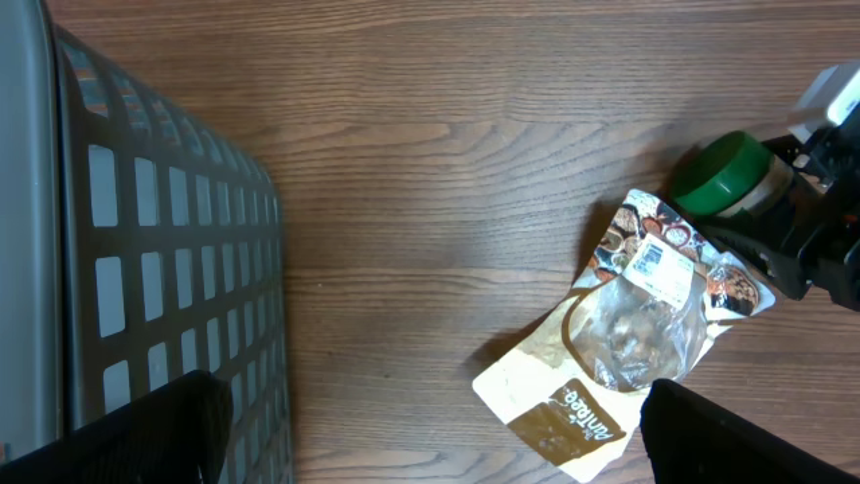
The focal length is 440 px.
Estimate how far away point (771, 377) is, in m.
0.367
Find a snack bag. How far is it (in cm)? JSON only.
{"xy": [632, 330], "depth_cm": 33.6}
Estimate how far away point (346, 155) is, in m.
0.374
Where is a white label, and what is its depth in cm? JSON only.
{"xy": [659, 270], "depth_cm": 32.0}
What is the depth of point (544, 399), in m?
0.328
